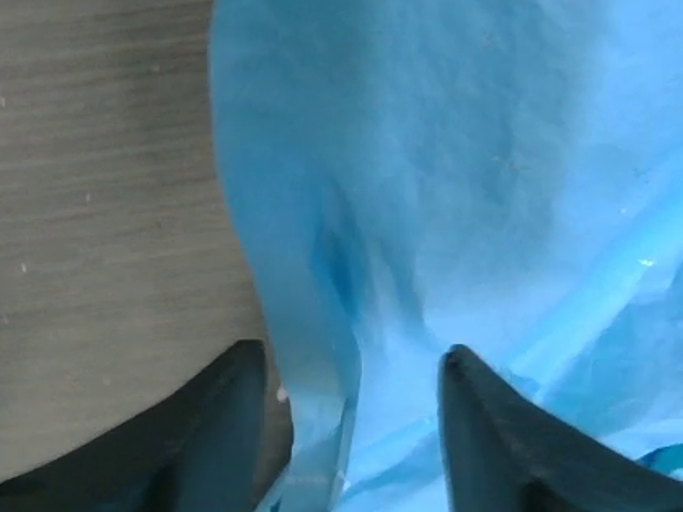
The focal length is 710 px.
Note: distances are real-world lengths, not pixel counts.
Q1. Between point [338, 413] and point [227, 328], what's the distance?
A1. 7.3 cm.

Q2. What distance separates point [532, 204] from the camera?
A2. 16.8 cm.

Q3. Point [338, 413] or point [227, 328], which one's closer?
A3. Point [338, 413].

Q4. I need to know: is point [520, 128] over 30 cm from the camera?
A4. No.

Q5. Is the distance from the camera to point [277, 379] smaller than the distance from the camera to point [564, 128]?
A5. No.

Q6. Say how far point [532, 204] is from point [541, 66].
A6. 3.3 cm.

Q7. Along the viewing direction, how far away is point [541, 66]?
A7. 15.4 cm.

